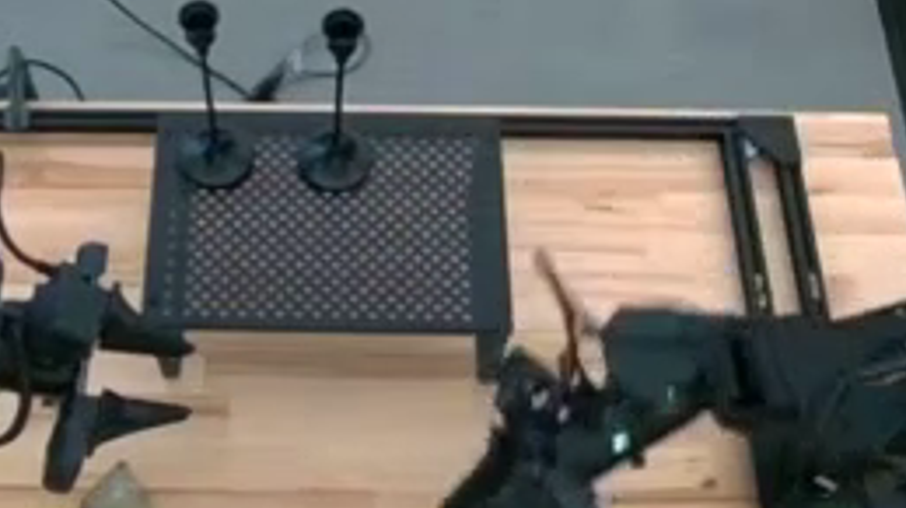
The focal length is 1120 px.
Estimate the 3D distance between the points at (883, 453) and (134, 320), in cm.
59.7
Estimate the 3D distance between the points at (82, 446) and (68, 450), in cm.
1.0
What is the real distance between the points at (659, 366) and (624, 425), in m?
0.084
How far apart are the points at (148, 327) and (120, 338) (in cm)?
2.5
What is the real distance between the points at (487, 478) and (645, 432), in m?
0.122
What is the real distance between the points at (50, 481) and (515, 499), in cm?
32.2
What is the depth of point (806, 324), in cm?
75.8
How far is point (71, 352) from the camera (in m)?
0.740
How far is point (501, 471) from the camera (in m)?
0.835
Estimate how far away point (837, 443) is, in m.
0.904
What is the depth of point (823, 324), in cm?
75.3
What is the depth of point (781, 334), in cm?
76.2
